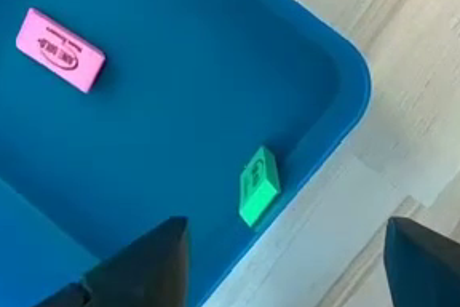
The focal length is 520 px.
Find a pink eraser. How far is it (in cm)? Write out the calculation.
Position in the image: (63, 51)
Opposite edges: (48, 68), (71, 32)
Apparent span = √((71 - 48)² + (68 - 32)²) = 43 px
Physical span ≈ 2.2 cm
Depth = focal length · physical span / apparent span = 520 · 2.2 / 43 = 26.6 cm
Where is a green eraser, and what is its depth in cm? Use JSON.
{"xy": [257, 187], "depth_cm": 21.5}
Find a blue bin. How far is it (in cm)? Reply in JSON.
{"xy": [120, 101], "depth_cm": 26.6}
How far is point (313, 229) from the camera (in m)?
0.257
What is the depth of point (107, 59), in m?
0.263
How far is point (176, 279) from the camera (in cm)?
8.9
